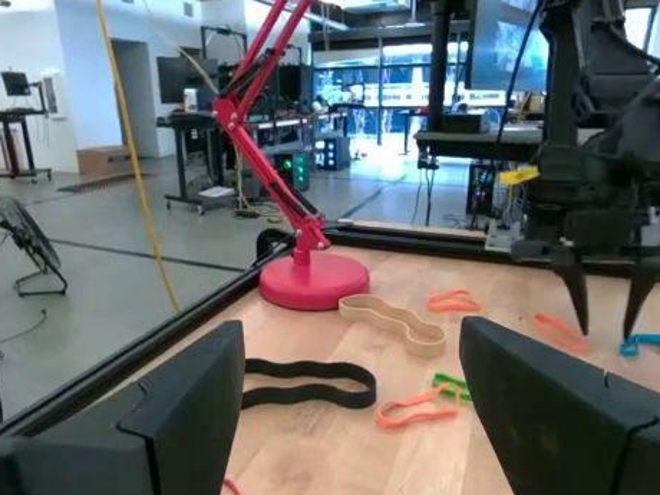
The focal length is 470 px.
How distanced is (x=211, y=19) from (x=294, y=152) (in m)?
2.087

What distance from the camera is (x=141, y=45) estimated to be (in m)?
5.247

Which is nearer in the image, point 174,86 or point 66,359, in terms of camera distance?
point 66,359

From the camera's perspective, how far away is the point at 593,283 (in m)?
0.643

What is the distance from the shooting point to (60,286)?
2614 mm

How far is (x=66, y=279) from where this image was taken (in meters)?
2.701

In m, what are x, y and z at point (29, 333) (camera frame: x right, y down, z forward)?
(-1.396, 0.399, 2.069)

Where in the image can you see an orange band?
(557, 329)

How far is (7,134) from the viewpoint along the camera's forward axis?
499.5 centimetres

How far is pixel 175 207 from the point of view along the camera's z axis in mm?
4483

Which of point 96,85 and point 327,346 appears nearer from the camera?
point 327,346

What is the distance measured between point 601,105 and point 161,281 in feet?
8.505

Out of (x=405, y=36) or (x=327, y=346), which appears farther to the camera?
(x=405, y=36)

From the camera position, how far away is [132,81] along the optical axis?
5332 mm

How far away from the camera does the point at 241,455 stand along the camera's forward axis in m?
0.327

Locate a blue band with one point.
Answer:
[656, 340]

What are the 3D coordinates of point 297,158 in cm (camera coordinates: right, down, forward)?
(-32.8, -88.4, 462.7)

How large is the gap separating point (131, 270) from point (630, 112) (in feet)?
9.469

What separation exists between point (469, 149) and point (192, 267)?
2113 mm
